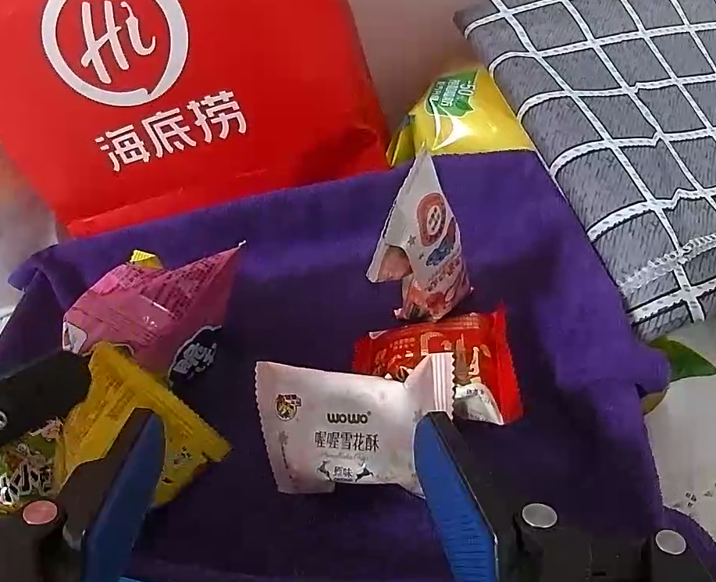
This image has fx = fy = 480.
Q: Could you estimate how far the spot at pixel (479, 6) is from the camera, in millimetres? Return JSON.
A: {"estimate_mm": 267}
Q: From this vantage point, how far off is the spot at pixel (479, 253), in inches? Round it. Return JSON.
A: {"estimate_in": 9}
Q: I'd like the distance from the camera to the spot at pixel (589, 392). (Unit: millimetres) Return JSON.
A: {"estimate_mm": 155}
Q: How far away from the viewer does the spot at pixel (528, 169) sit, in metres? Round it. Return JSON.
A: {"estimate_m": 0.23}
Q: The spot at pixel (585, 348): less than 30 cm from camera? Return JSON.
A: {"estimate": true}
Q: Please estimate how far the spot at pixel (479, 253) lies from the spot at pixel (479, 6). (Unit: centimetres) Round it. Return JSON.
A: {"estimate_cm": 17}
